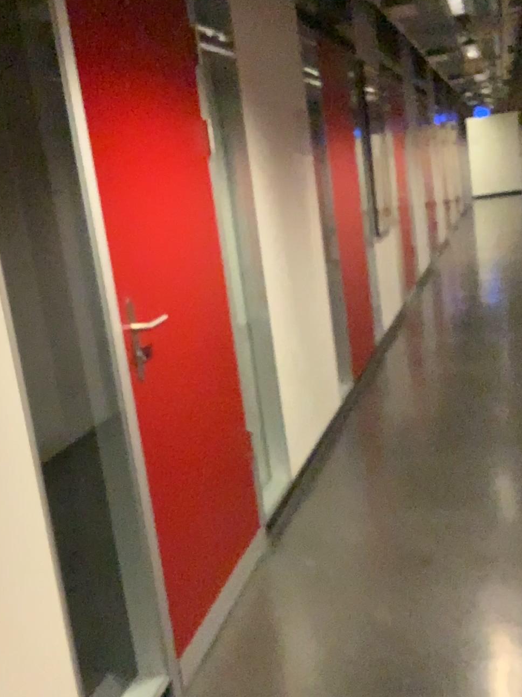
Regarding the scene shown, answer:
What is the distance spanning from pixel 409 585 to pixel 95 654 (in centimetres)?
106

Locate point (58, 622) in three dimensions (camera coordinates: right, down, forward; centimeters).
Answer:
(-43, 59, 183)

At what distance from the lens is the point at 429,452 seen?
4.19m

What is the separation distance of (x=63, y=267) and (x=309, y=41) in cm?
306

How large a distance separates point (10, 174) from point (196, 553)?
2.02m

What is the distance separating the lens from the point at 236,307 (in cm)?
338

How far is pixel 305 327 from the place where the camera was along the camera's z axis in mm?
4287

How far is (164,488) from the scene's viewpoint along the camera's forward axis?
8.07 feet

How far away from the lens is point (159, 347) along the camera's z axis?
8.24 ft

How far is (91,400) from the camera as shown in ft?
7.48

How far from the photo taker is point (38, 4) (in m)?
2.07

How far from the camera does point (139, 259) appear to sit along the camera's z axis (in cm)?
241

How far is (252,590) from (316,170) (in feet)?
8.50

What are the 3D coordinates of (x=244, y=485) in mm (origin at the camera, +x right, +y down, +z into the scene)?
(-61, 507, 3218)

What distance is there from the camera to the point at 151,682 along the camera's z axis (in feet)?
8.08

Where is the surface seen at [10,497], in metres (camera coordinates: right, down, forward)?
(-0.50, 0.30, 1.70)

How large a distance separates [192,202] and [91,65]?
0.75 meters
